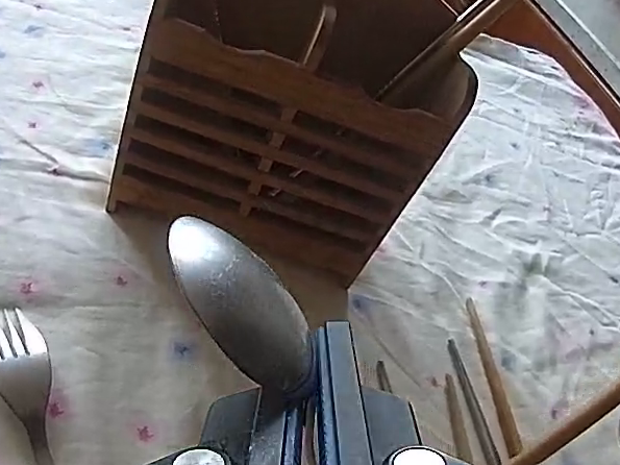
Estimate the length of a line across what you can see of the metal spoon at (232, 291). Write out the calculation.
True size ≈ 3.4 cm
Edge pixels: (178, 219), (305, 387)
Size in pixels = sqrt((305 - 178)^2 + (387 - 219)^2) = 211 px
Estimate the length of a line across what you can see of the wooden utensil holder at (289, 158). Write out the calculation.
True size ≈ 14.2 cm
Edge pixels: (134, 82), (420, 182)
Size in pixels = sqrt((420 - 134)^2 + (182 - 82)^2) = 303 px
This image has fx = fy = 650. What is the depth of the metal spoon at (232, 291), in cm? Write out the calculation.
Depth = focal length * true size / size in pixels = 650 * 3.4 / 211 = 10.5 cm
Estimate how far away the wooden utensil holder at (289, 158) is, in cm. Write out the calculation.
Depth = focal length * true size / size in pixels = 650 * 14.2 / 303 = 30.5 cm
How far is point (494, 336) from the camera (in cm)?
36.8
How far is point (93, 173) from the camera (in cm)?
34.1
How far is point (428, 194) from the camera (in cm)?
44.8
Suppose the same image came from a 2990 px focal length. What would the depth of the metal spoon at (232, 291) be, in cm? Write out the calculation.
Depth = focal length * true size / size in pixels = 2990 * 3.4 / 211 = 48.2 cm
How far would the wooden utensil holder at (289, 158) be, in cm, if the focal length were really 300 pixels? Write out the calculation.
Depth = focal length * true size / size in pixels = 300 * 14.2 / 303 = 14.1 cm
